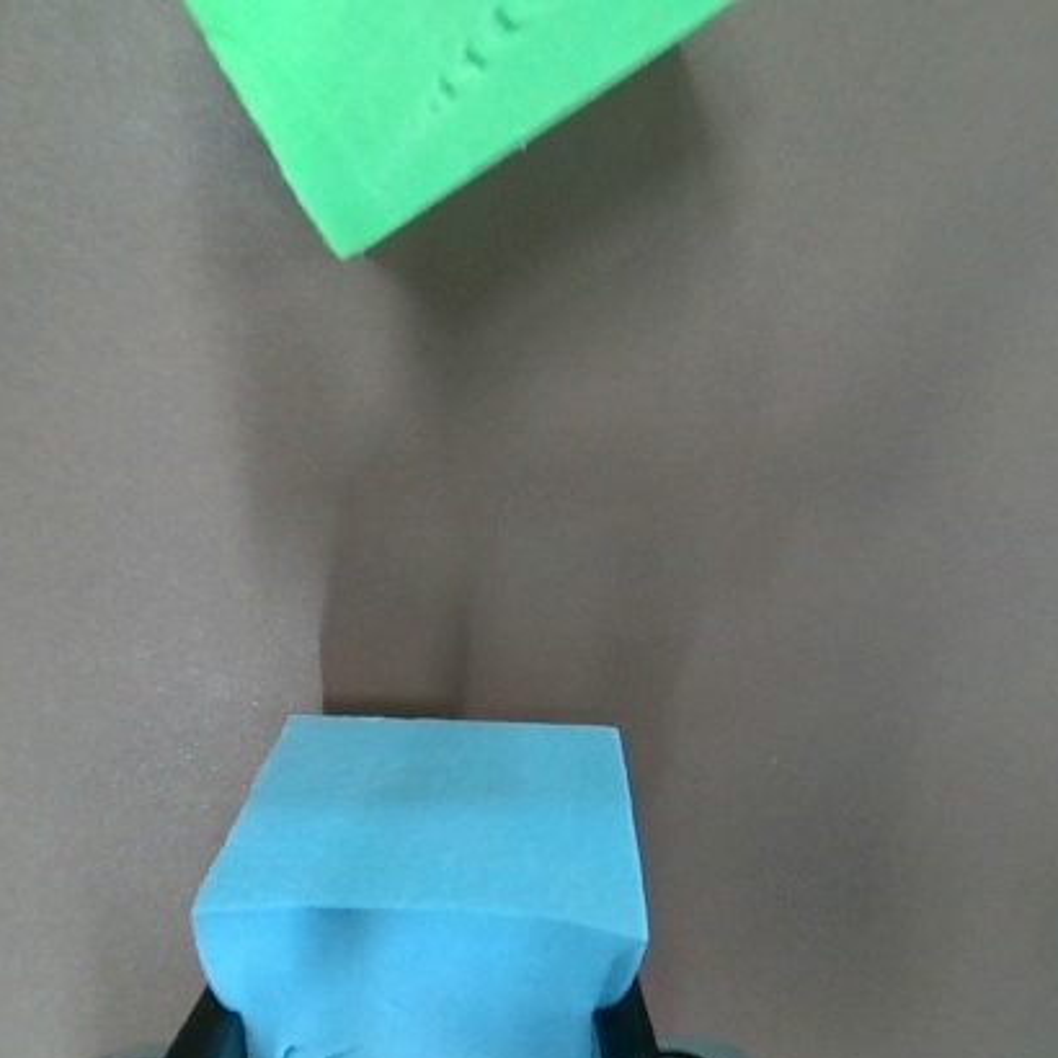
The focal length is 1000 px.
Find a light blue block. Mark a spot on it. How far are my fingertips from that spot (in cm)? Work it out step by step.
Where the fingertips would meet: at (428, 986), depth ≈ 16.4 cm
Light blue block: at (421, 914), depth ≈ 12.3 cm
Ahead = object depth − fingertip depth = 12.3 − 16.4 = -4.1 cm
Right of the fingertips ≈ 0.2 cm
Down from the fingertips ≈ -2.4 cm
Total distance = √(ahead² + right² + down²) = √((-4.1)² + 0.2² + (-2.4)²) = 4.8 cm
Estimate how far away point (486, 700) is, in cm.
19.7
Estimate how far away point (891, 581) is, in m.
0.193
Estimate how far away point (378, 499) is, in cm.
18.1
